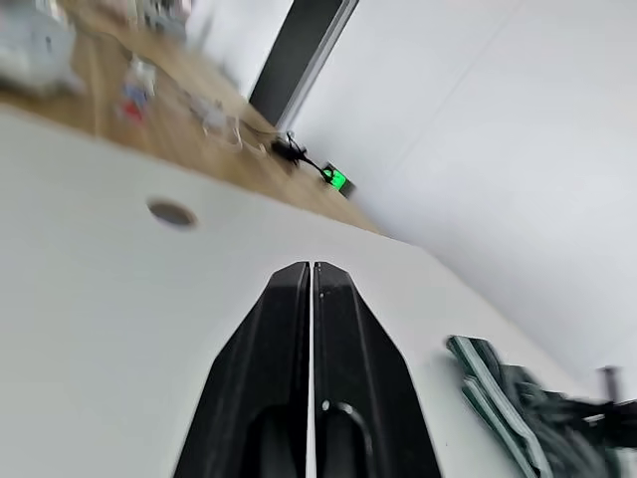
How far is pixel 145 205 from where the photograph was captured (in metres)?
0.301

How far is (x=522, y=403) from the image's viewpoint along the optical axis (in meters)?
0.334

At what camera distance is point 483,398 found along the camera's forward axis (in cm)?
31.6

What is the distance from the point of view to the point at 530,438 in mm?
283

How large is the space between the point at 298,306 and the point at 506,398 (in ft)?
1.145

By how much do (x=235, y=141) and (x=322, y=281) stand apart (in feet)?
2.227

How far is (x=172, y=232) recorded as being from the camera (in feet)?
0.960

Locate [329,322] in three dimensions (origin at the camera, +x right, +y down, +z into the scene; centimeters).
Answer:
(0.2, 1.4, 6.4)

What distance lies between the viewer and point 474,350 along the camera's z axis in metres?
0.347

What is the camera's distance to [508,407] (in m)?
0.306

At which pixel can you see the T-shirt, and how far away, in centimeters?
(495,395), 31.6 centimeters

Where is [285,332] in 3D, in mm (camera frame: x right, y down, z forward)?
(-7, 16, 62)

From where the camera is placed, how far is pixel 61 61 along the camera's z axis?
1.162ft
